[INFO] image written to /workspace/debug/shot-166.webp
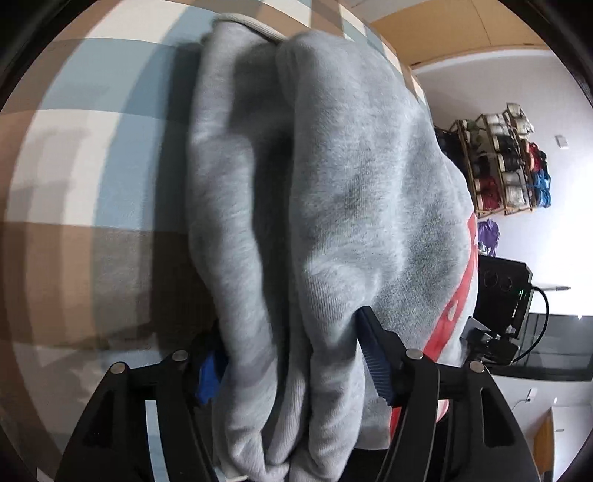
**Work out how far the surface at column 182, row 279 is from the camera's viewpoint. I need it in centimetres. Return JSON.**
{"value_cm": 10.2}

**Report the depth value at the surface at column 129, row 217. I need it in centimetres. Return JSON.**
{"value_cm": 8.2}

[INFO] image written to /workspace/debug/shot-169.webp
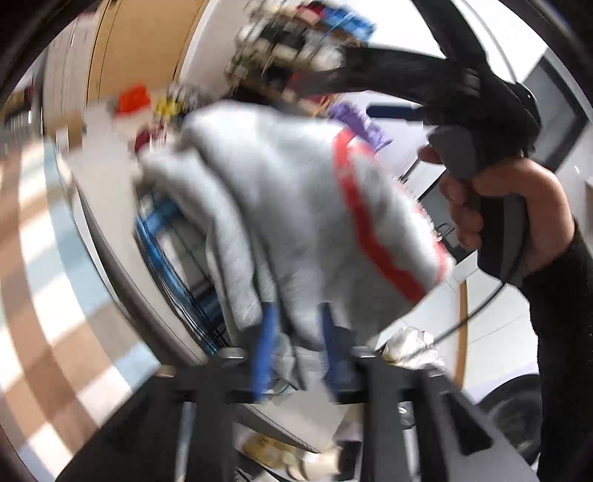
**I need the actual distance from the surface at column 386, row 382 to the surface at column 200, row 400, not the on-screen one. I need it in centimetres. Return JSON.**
{"value_cm": 5.5}

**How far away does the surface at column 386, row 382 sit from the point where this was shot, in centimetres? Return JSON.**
{"value_cm": 5.8}

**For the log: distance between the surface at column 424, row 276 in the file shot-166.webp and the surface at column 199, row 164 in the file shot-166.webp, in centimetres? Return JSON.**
{"value_cm": 13.6}

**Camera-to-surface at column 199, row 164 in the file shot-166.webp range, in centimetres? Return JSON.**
{"value_cm": 8.6}

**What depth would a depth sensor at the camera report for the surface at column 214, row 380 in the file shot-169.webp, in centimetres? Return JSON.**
{"value_cm": 5.9}

